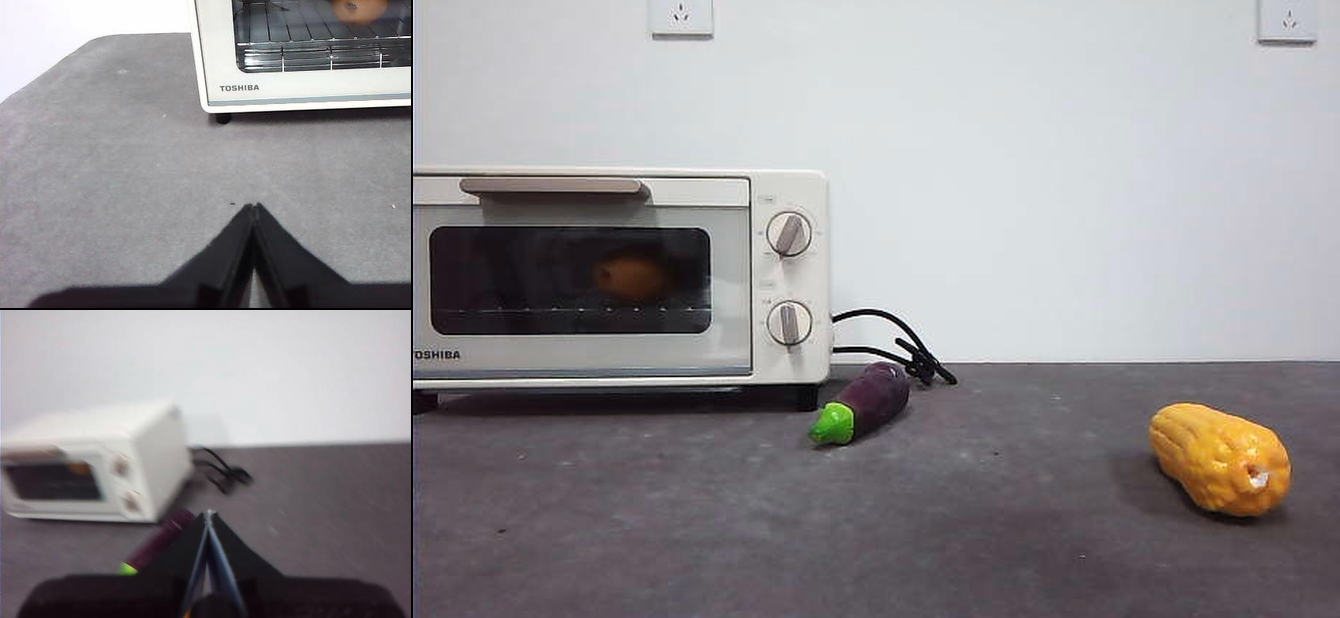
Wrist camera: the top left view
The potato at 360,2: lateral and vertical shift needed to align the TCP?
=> right: 9.8cm and up: 7.7cm
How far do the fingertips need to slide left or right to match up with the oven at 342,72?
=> right: 9.1cm
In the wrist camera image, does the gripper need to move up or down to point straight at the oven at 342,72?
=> up
